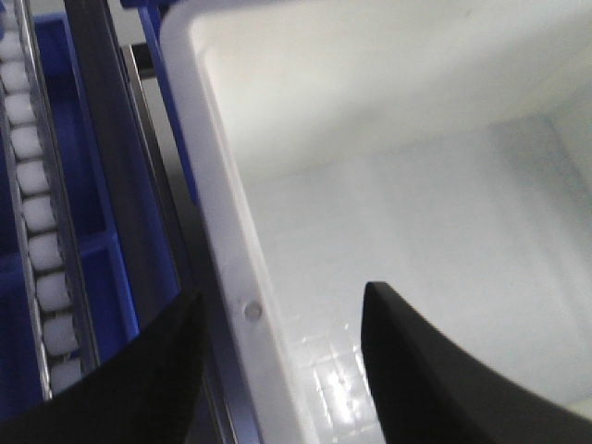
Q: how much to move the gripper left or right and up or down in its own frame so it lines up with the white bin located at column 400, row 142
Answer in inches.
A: right by 4.5; down by 1.4
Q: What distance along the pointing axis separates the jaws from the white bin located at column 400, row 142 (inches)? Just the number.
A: 12.5
